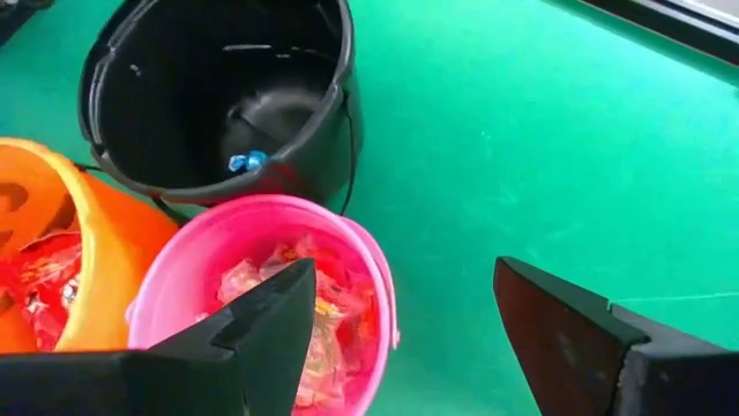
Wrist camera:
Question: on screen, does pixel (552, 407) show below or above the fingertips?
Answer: In the photo, pixel (552, 407) is below the fingertips.

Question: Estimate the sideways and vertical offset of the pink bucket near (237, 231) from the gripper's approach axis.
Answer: The gripper should go 3.9 inches left and 1.6 inches down.

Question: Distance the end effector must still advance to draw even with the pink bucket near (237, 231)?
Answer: 4.8 inches.

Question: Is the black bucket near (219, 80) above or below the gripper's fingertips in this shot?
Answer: In the shot, the black bucket near (219, 80) is above the gripper's fingertips.

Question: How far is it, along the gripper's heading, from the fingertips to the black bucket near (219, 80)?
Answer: 9.9 inches or so.

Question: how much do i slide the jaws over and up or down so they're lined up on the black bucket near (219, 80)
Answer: Roughly 5.8 inches left and 1.8 inches up.

